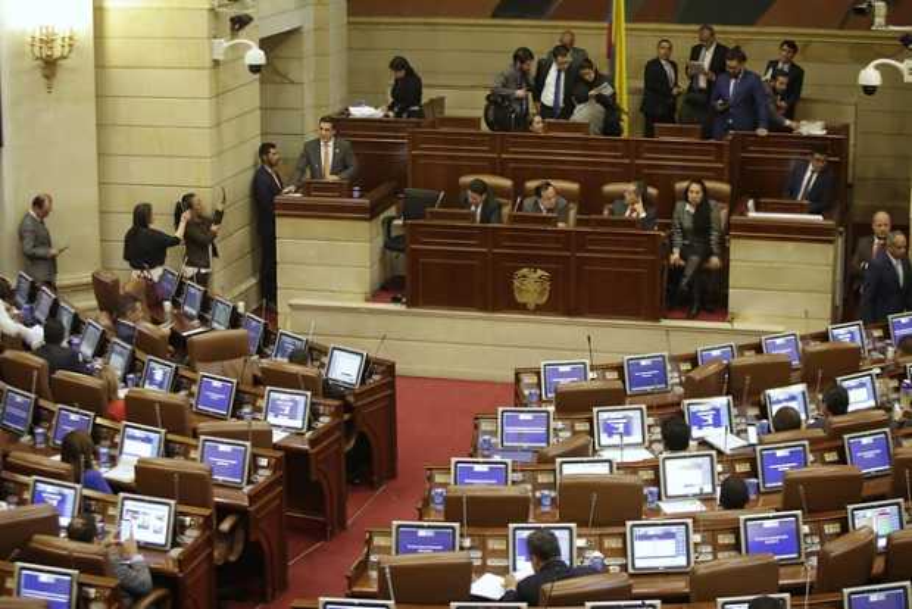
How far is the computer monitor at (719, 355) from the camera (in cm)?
1375.8
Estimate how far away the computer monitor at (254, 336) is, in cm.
1449.2
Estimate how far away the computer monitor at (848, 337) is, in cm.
1419.5
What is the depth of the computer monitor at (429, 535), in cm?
1013.3
